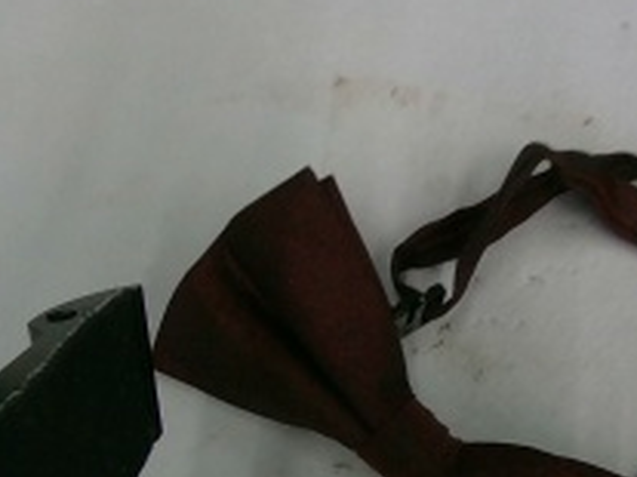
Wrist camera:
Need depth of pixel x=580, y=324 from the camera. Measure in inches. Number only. 6.5
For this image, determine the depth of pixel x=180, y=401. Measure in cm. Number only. 15.5
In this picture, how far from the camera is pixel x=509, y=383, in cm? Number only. 15.8
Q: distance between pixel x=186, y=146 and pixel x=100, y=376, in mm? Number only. 101
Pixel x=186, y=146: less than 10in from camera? Yes.
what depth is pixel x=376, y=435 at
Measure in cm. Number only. 13.2
